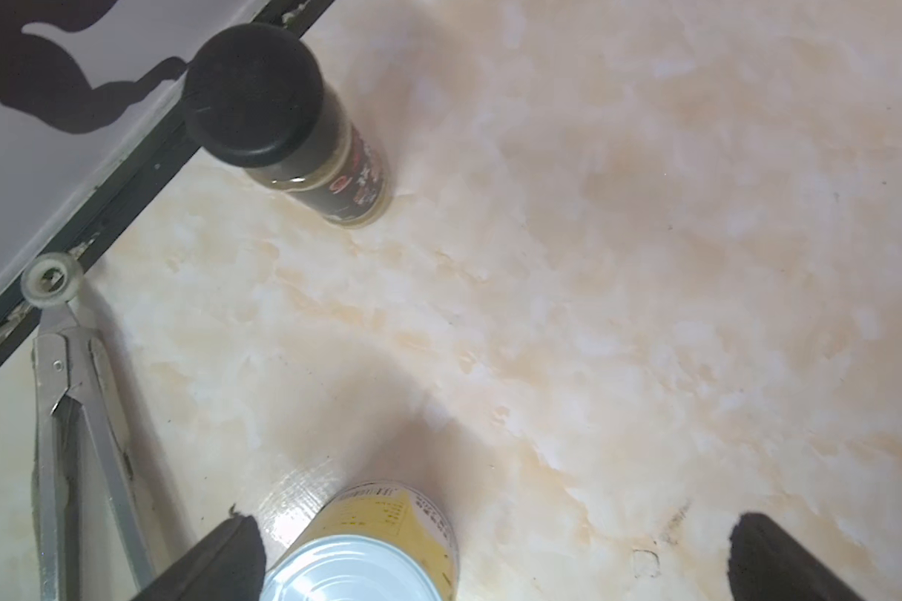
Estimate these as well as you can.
In the plane normal to the approach direction, the tool must move to align with the dark jar at (268, 116) by 6.3 cm to the left and 5.9 cm up.
Only counting the approach direction, the dark jar at (268, 116) is forward of the fingertip plane by 8.6 cm.
